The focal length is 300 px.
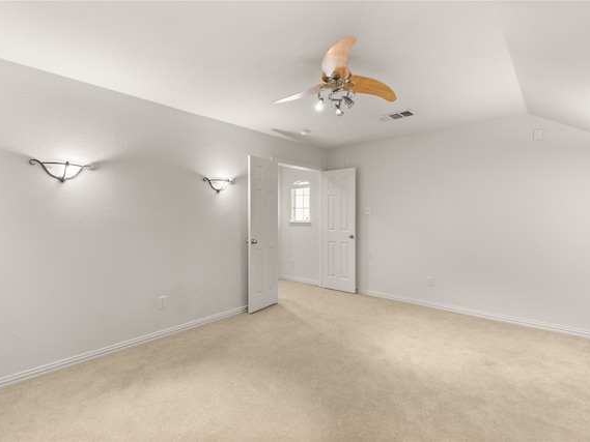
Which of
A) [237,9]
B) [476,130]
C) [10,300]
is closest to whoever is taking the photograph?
[237,9]

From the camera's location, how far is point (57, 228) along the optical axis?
2.56 m

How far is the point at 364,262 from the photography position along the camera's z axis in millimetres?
5123

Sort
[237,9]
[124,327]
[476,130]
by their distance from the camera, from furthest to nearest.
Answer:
1. [476,130]
2. [124,327]
3. [237,9]

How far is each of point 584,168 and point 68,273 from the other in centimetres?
530

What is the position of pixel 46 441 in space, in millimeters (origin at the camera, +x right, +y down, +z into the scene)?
(-1462, 1297, 1739)

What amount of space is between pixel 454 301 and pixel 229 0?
14.1ft

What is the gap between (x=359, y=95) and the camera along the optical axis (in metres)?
3.13

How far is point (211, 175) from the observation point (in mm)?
3761

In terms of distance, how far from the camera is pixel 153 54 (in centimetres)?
227

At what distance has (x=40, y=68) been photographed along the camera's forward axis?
8.03ft

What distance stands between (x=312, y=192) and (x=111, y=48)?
4172 millimetres

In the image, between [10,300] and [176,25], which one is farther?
[10,300]

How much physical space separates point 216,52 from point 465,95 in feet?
8.08

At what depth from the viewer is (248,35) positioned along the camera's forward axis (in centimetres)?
205

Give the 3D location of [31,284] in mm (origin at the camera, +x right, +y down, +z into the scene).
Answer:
(-2162, 520, 2428)

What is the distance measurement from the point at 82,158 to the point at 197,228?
1353 millimetres

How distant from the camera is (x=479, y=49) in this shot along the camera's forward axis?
223cm

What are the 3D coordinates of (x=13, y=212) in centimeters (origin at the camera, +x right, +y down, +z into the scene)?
(-223, -7, 235)

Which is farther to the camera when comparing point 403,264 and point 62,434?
point 403,264

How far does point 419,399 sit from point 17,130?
3.69 metres

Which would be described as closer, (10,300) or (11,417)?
(11,417)

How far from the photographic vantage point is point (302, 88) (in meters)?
2.93
